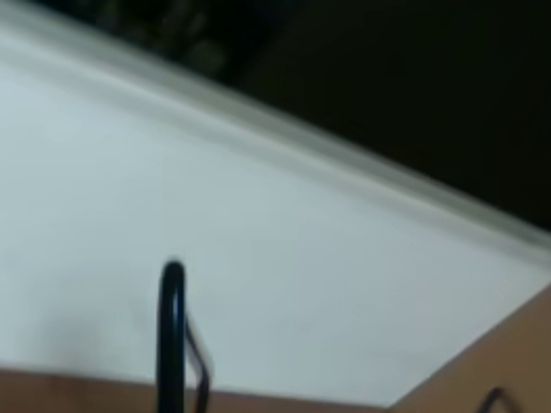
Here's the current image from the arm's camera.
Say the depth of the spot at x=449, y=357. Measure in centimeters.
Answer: 114.5
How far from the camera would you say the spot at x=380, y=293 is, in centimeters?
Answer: 91.7
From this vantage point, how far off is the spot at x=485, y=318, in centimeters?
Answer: 109.4
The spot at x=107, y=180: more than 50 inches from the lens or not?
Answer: No.
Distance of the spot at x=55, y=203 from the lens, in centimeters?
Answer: 58.8
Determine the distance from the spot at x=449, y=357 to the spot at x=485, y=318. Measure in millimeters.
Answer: 98
